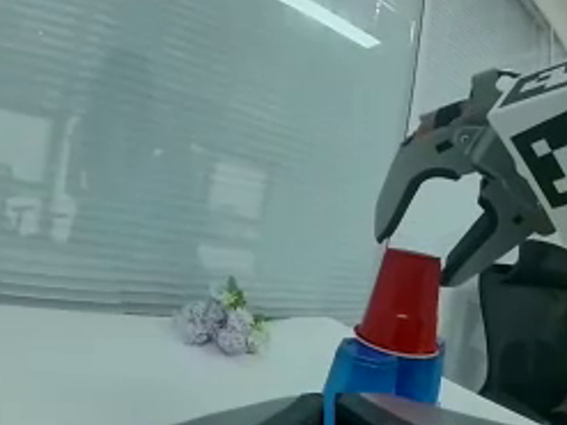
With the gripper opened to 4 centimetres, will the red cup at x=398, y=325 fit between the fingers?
No.

